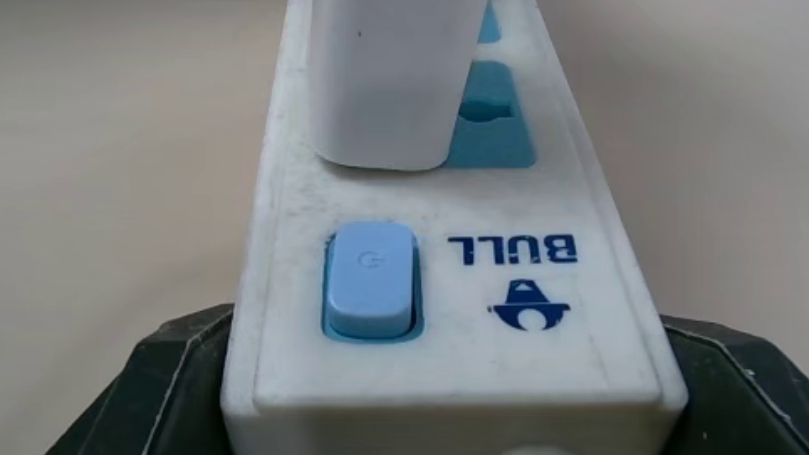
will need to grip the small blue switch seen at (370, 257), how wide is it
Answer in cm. Roughly 1.0 centimeters.
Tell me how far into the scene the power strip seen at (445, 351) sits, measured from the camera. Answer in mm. I'd say 77 millimeters.
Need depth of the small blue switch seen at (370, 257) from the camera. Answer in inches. 3.2 inches or so.
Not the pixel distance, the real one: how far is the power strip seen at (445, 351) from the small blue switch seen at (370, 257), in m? About 0.015 meters, straight-line.
